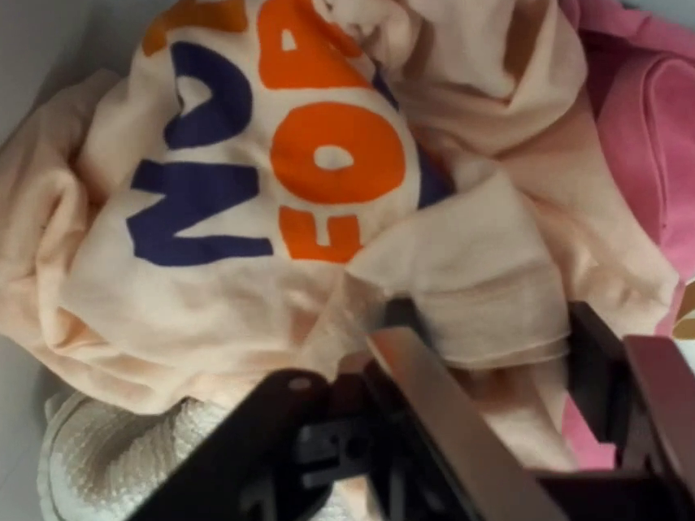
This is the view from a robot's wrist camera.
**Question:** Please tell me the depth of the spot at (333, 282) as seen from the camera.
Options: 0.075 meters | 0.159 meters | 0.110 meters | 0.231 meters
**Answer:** 0.159 meters

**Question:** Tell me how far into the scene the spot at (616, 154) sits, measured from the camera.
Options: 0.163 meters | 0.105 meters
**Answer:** 0.163 meters

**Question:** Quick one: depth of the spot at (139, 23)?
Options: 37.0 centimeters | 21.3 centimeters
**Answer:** 21.3 centimeters

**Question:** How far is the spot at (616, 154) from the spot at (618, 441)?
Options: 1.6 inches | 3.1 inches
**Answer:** 3.1 inches

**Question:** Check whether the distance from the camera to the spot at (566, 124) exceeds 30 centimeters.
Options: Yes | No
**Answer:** No

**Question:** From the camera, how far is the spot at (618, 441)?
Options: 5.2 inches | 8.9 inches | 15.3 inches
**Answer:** 5.2 inches

